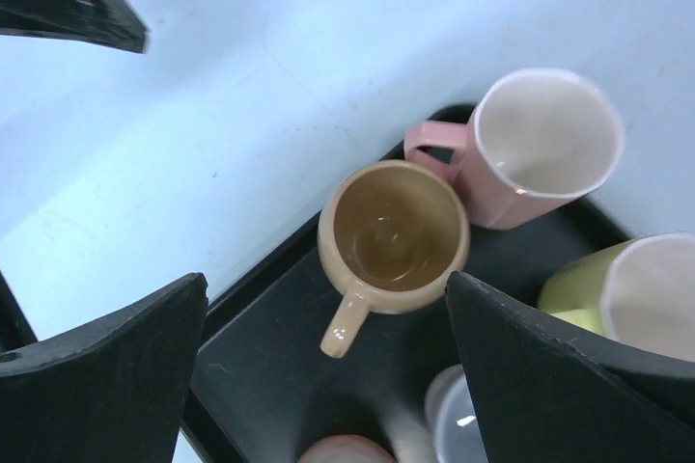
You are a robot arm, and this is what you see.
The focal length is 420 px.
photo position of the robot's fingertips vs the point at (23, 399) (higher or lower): higher
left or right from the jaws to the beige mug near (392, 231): right
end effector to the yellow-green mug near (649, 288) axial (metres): 0.040
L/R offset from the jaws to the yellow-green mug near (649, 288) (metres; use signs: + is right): +0.180
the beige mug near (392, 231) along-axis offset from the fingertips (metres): 0.121
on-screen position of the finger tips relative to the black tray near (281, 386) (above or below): above
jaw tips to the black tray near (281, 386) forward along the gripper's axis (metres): 0.029
